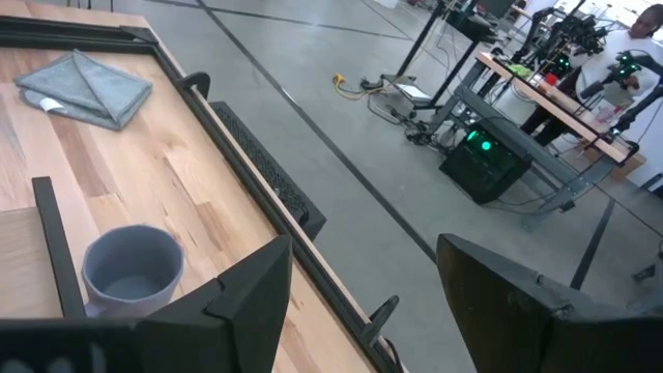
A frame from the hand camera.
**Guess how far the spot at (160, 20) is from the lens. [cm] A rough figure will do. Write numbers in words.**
two hundred fifty-six centimetres

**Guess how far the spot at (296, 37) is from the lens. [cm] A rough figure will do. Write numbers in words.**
three hundred forty centimetres

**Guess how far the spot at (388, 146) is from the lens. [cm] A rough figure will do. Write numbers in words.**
two hundred sixty-four centimetres

